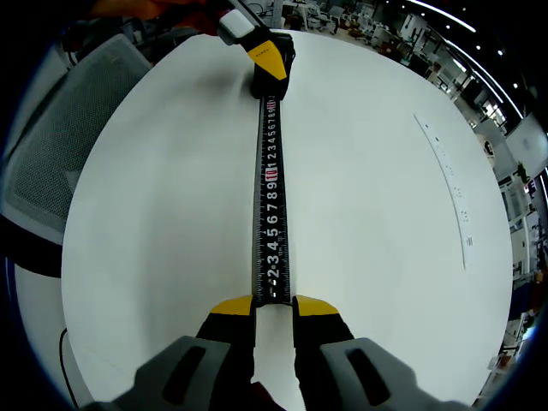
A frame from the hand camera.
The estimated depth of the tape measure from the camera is 12.3cm.
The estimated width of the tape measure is 2.4cm.
